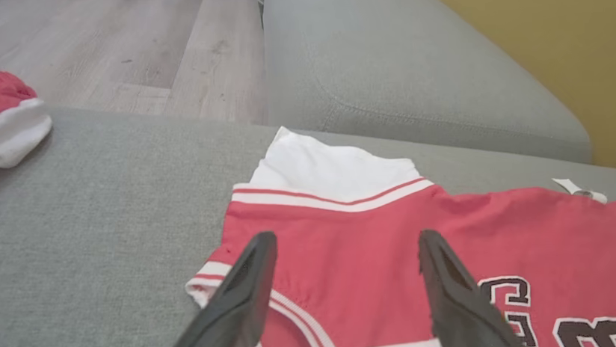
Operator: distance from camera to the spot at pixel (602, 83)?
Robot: I'd say 26.3 inches.
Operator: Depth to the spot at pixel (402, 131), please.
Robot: 20.9 inches.
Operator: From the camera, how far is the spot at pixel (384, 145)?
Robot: It's roughly 15.5 inches from the lens.
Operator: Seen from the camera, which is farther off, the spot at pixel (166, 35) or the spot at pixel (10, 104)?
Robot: The more distant is the spot at pixel (166, 35).
